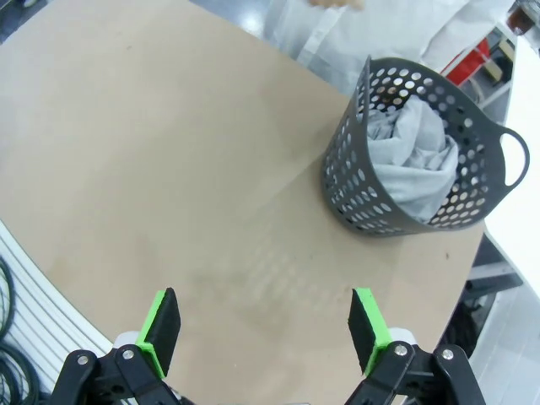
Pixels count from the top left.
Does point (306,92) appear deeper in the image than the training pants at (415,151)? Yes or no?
Yes
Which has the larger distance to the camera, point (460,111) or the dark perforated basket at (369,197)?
Point (460,111)
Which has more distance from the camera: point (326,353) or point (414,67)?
Point (326,353)
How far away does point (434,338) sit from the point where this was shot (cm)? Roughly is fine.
About 48 cm
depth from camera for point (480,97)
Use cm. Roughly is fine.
About 195 cm
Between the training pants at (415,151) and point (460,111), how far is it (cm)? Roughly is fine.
About 11 cm
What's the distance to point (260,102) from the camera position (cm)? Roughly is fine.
About 53 cm
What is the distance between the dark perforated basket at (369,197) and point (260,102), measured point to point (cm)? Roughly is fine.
About 28 cm
